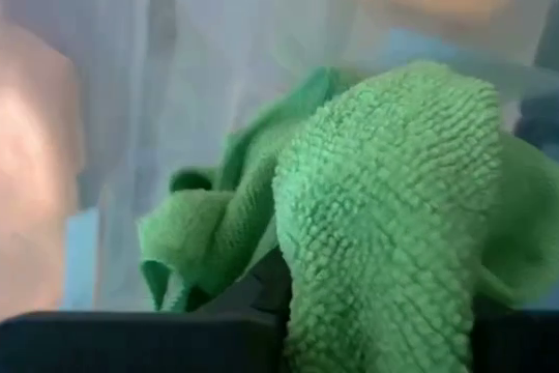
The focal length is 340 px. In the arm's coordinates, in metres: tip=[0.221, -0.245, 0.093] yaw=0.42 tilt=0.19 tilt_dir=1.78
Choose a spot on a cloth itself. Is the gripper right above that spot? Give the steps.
Cloth itself: at (318, 310)
Spot straight below the gripper: (340, 247)
Error right in the picture: about -0.011 m
Error up in the picture: about 0.003 m
Picture right, in the arm's axes = (cos(yaw), sin(yaw)) = (cos(0.42), sin(0.42)) = (0.913, 0.408)
Picture up, in the arm's axes = (-sin(yaw), cos(yaw)) = (-0.408, 0.913)
Move = error right * picture right + error up * picture up = -0.011 * (0.913, 0.408) + 0.003 * (-0.408, 0.913) = (-0.011, -0.002) m
New position = tip + move = (0.221, -0.245) + (-0.011, -0.002) = (0.210, -0.247) m
Length of the move = sqrt((-0.011)^2 + (-0.002)^2) = 0.011 m
Lined up (within 0.02 m)? 0.011 < 0.02, so yes
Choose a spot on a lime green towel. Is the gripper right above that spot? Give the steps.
Lime green towel: at (391, 207)
Spot straight below the gripper: (340, 247)
Error right in the picture: about 0.004 m
Error up in the picture: about 0.022 m
Picture right, in the arm's axes = (cos(yaw), sin(yaw)) = (cos(0.42), sin(0.42)) = (0.913, 0.408)
Picture up, in the arm's axes = (-sin(yaw), cos(yaw)) = (-0.408, 0.913)
Move = error right * picture right + error up * picture up = 0.004 * (0.913, 0.408) + 0.022 * (-0.408, 0.913) = (-0.005, 0.022) m
New position = tip + move = (0.221, -0.245) + (-0.005, 0.022) = (0.216, -0.223) m
Length of the move = sqrt((-0.005)^2 + 0.022^2) = 0.023 m
Lined up (within 0.02 m)? 0.023 >= 0.02, so no
